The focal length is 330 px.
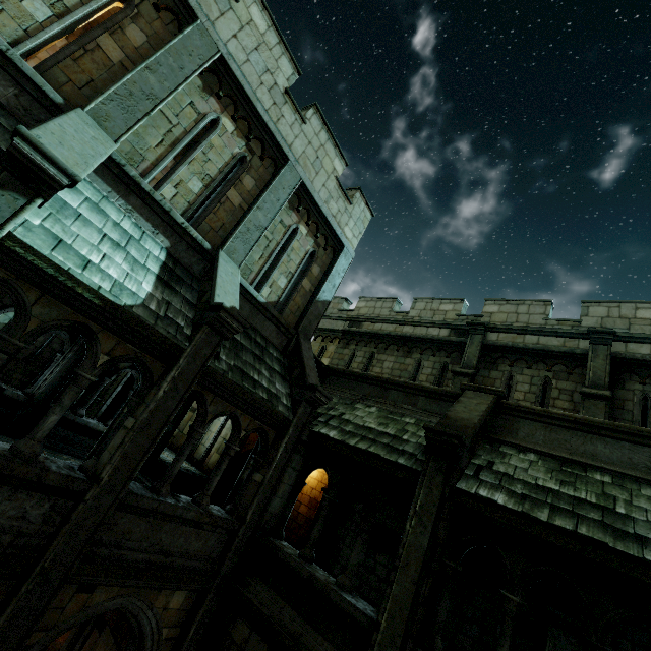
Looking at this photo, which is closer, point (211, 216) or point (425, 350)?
point (211, 216)

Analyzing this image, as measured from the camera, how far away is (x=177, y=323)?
577 centimetres

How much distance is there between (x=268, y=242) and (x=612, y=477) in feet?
28.4

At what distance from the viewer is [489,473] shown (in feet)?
19.7

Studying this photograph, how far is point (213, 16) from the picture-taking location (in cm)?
693

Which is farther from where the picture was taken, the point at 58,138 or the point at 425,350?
the point at 425,350

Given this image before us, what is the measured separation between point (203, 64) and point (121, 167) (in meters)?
2.97

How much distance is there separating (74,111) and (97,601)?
7688 mm

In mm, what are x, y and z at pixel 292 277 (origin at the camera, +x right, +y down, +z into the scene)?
(-958, -1400, 9430)

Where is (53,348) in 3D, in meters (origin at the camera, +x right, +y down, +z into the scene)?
(-14.88, 1.25, 17.80)

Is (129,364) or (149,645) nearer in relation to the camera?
(149,645)

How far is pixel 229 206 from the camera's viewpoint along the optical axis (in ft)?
25.5

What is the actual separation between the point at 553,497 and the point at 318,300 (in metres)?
7.10

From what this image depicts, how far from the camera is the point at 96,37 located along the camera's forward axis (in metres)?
5.59

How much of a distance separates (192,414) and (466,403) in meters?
13.9

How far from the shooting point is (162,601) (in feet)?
19.2

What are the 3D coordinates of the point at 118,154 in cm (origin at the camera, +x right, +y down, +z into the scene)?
(-381, -315, 599)

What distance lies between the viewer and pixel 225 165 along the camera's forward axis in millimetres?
7613

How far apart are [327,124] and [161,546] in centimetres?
1108

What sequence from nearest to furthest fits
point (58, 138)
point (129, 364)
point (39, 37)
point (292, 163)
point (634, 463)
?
point (58, 138) < point (39, 37) < point (634, 463) < point (292, 163) < point (129, 364)

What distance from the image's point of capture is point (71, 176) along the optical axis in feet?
13.1

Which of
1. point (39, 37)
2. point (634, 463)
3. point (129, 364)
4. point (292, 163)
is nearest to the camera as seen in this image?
point (39, 37)

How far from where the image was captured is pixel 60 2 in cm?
524
